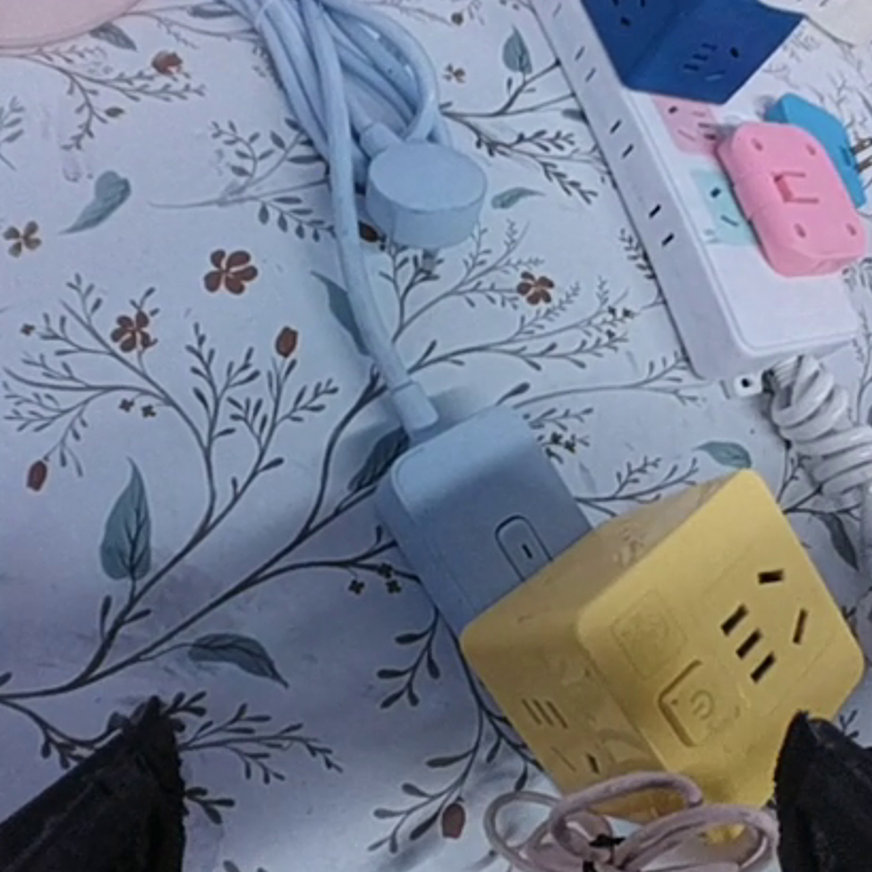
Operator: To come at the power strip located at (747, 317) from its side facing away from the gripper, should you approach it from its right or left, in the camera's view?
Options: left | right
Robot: right
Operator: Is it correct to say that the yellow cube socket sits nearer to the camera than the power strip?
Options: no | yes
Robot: yes
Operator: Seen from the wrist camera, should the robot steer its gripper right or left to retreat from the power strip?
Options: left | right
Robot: left
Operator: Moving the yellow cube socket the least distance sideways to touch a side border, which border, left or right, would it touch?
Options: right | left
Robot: right
